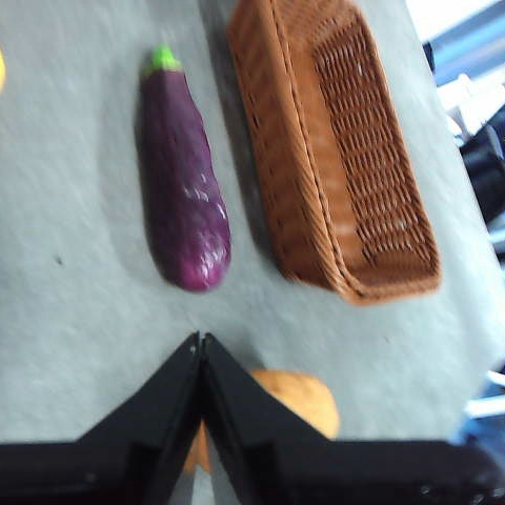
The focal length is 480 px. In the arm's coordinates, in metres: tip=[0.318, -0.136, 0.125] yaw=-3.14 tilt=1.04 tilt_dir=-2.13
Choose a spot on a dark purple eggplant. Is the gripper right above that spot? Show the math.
Dark purple eggplant: at (183, 184)
Going straight down, the gripper lands at: (25, 402)
Error right in the picture: about 0.056 m
Error up in the picture: about 0.120 m
Picture right, in the arm's axes = (cos(yaw), sin(yaw)) = (cos(-3.14), sin(-3.14)) = (-1.000, -0.002)
Picture up, in the arm's axes = (-sin(yaw), cos(yaw)) = (0.002, -1.000)
Move = error right * picture right + error up * picture up = 0.056 * (-1.000, -0.002) + 0.120 * (0.002, -1.000) = (-0.056, -0.120) m
Target = tip + move = (0.318, -0.136) + (-0.056, -0.120) = (0.262, -0.256) m
Distance to move = sqrt((-0.056)^2 + (-0.120)^2) = 0.132 m
Lined up (within 0.02 m)? 0.132 >= 0.02, so no
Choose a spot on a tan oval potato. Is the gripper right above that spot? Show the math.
Tan oval potato: at (297, 394)
Going straight down, the gripper lands at: (25, 402)
Error right in the picture: about 0.126 m
Error up in the picture: about 0.012 m
Picture right, in the arm's axes = (cos(yaw), sin(yaw)) = (cos(-3.14), sin(-3.14)) = (-1.000, -0.002)
Picture up, in the arm's axes = (-sin(yaw), cos(yaw)) = (0.002, -1.000)
Move = error right * picture right + error up * picture up = 0.126 * (-1.000, -0.002) + 0.012 * (0.002, -1.000) = (-0.126, -0.012) m
Target = tip + move = (0.318, -0.136) + (-0.126, -0.012) = (0.192, -0.148) m
Distance to move = sqrt((-0.126)^2 + (-0.012)^2) = 0.127 m
Lined up (within 0.02 m)? 0.127 >= 0.02, so no
